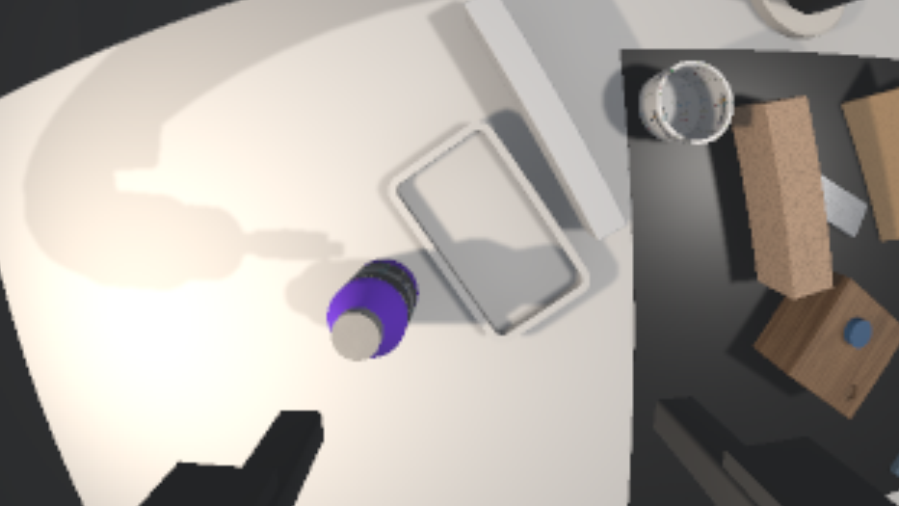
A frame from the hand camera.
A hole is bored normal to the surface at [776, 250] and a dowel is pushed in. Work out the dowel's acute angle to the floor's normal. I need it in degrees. 89
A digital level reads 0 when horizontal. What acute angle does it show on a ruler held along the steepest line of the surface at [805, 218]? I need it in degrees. 0
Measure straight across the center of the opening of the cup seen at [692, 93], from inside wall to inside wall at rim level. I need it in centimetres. 5.1
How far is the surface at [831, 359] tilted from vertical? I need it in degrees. 90
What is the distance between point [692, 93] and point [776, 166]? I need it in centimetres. 8.9
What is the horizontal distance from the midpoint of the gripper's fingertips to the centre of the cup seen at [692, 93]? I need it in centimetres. 17.8
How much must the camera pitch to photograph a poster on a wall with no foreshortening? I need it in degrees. 79
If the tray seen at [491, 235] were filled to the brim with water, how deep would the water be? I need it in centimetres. 1.4
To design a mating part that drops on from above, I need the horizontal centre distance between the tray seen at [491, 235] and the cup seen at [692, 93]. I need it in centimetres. 16.8
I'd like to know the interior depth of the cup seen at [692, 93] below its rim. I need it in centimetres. 5.1
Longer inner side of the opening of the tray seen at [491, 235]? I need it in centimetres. 13.6
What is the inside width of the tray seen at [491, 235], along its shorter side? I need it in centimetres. 7.6
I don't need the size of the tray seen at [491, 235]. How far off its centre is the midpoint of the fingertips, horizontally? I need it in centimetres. 1.1
